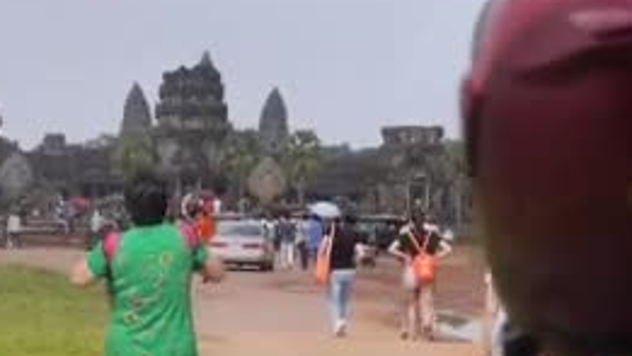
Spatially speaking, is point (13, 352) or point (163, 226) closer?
point (163, 226)

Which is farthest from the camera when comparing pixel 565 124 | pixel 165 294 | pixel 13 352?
pixel 13 352

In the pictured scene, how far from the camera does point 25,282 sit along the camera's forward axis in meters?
33.9

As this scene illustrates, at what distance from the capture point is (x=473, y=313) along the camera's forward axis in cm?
3222

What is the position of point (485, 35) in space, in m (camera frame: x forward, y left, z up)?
(1.43, -0.12, 0.10)

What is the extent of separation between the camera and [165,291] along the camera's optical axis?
27.0 feet

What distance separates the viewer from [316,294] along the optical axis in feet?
117

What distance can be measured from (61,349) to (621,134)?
18.3m

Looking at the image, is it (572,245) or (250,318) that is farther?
(250,318)

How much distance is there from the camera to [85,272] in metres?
8.55

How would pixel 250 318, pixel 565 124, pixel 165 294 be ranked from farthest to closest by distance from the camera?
1. pixel 250 318
2. pixel 165 294
3. pixel 565 124

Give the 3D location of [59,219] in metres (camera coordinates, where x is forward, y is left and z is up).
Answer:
(77.89, 9.89, -1.60)

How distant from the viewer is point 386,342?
72.0 ft

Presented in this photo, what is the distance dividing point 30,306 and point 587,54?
2628 centimetres

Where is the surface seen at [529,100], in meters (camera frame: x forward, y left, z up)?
(1.36, -0.14, 0.05)

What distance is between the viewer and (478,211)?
1.46 m

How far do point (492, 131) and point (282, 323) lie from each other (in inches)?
969

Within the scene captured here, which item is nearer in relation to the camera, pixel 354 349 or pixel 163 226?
pixel 163 226

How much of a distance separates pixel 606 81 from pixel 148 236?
23.3 feet

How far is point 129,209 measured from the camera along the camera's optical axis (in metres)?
8.62

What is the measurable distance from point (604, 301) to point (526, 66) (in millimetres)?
165

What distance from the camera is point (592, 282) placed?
1369mm

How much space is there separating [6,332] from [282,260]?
32302 millimetres
